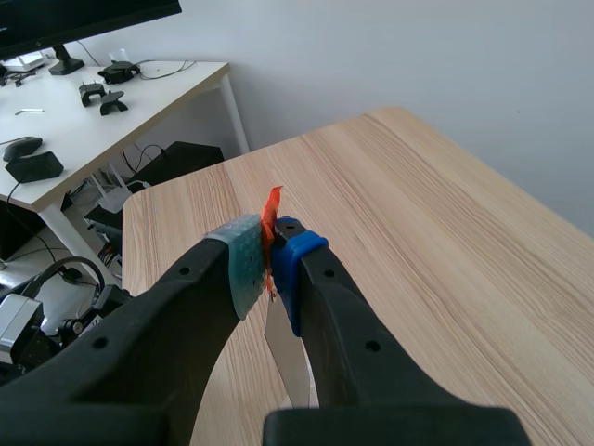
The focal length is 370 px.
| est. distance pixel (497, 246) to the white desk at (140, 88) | 106.1 centimetres |
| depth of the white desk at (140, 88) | 109.0 centimetres |
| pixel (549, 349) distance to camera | 37.3 centimetres |
